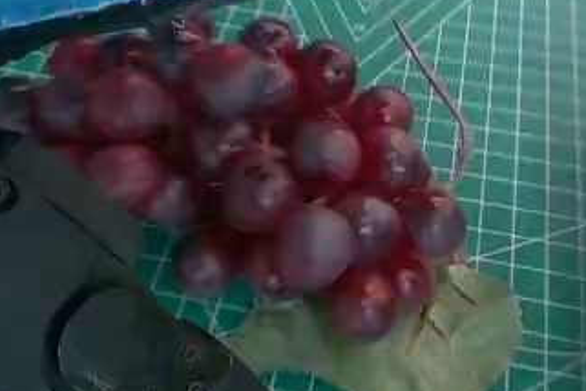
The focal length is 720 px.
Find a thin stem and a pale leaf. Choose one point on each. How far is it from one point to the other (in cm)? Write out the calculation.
Thin stem: pixel (435, 92), depth ≈ 24.3 cm
Pale leaf: pixel (404, 344), depth ≈ 15.8 cm
Gap in the image plane ≈ 6.4 cm
Depth gap = 24.3 − 15.8 = 8.5 cm
Distance = √(gap in the image plane² + depth gap²) = √(6.4² + 8.5²) = 10.6 cm
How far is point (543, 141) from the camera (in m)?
0.230
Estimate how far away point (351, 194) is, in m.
0.157
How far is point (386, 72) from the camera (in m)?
0.248
